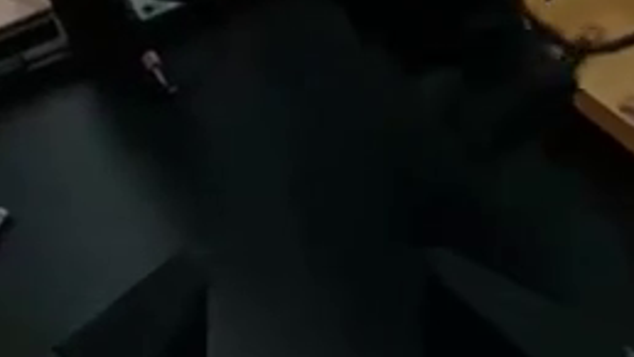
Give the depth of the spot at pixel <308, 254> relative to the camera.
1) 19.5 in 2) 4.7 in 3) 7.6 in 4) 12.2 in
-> 1
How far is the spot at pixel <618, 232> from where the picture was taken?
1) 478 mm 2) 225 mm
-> 1
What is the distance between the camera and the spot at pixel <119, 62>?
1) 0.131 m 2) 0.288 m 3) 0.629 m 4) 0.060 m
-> 3
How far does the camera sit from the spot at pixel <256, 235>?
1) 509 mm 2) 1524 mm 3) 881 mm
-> 1
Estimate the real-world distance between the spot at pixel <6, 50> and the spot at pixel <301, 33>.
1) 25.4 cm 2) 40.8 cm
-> 1
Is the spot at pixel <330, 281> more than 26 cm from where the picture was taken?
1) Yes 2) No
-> 1
